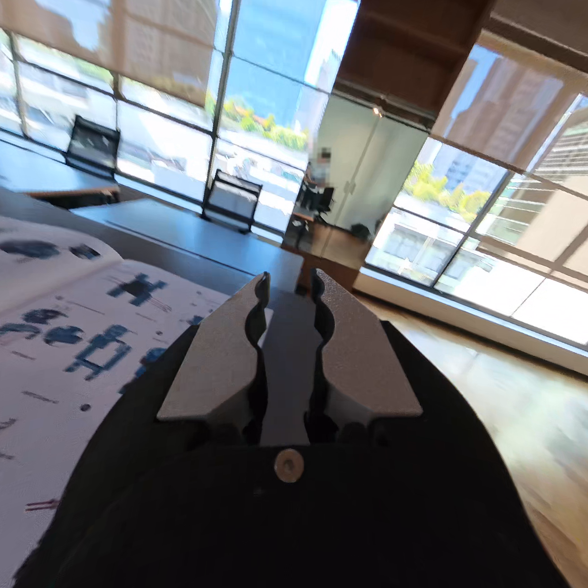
> Camera distance of the spot at (214, 193)?
around 215.0 cm
> At what distance from the camera does the spot at (470, 419) appear?
around 6.2 cm
> what's the real distance the booklet at (79, 334) to the spot at (172, 421)
around 20.9 cm
> Find the depth of the booklet at (79, 334).
around 20.8 cm
> How far from the spot at (470, 419) is the spot at (40, 24)?
around 483.8 cm
> What distance is the spot at (228, 274) from the camera at?
around 39.2 cm
> Say the depth of the spot at (19, 494).
around 12.3 cm
